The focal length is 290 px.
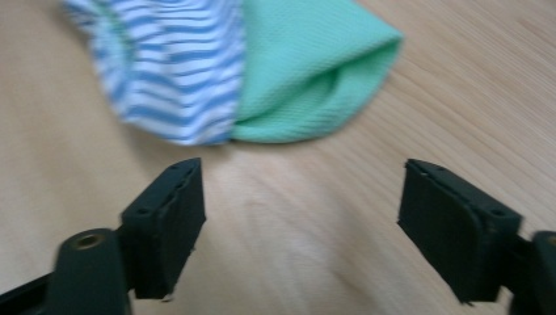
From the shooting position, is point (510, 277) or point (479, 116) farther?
point (479, 116)

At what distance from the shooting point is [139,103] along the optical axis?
118mm

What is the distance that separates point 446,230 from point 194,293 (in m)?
0.089

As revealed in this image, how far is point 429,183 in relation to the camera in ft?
0.268

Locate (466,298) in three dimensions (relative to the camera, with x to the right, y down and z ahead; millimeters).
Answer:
(46, 34, 68)

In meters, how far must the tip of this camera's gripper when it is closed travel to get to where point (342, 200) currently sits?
0.028

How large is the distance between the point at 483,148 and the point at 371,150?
0.060 meters

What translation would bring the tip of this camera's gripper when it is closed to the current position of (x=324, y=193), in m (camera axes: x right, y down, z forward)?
(0.013, 0.008, 0.016)

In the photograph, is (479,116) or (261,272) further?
(479,116)

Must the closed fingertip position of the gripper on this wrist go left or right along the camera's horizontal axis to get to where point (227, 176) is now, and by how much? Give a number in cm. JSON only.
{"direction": "left", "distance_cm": 3.1}

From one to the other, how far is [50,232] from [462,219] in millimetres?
144

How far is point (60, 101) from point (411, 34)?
201mm

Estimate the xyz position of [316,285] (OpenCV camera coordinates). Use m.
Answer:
(0.016, 0.050, 0.112)

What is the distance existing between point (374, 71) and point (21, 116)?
0.580ft

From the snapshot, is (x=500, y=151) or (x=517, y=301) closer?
(x=517, y=301)

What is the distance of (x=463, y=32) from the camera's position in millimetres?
182

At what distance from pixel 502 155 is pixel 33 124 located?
0.232 m

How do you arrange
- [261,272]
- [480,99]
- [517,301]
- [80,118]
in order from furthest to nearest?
[480,99] > [80,118] > [261,272] > [517,301]

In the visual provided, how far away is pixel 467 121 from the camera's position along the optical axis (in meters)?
0.152

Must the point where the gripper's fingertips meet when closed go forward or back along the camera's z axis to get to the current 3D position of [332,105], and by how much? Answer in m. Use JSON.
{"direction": "forward", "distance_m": 0.026}

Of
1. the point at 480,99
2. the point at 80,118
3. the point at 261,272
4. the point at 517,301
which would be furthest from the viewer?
the point at 480,99

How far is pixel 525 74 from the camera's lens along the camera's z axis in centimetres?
17.0

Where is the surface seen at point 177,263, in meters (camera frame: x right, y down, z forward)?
(-0.026, 0.027, 0.073)

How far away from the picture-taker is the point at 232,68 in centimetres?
13.7

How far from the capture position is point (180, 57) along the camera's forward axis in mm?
135

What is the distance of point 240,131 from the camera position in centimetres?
13.3

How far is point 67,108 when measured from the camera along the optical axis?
138mm
